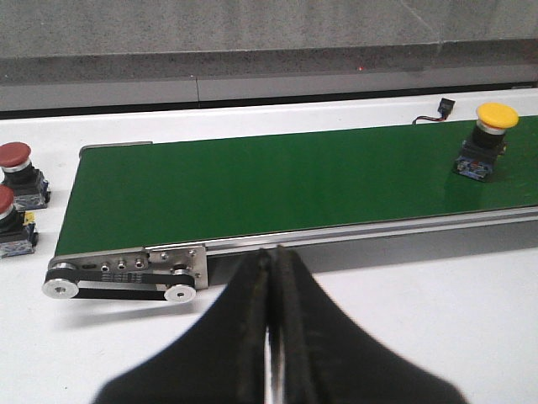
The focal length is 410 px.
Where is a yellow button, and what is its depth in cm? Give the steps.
Position in the image: (498, 115)
Endpoints: (478, 115), (518, 115)
Apparent span = 518 − 478 = 40 px
Actual span ≈ 3.9 cm
Distance from the camera = focal length × actual span ÷ apparent span = 410 × 3.9 ÷ 40 = 40.0 cm
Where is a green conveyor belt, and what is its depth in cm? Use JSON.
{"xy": [223, 188], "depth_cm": 41.8}
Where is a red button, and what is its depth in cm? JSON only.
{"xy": [15, 151], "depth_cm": 44.1}
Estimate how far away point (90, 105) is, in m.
0.62
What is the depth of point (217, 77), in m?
0.61
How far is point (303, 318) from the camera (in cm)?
7.6
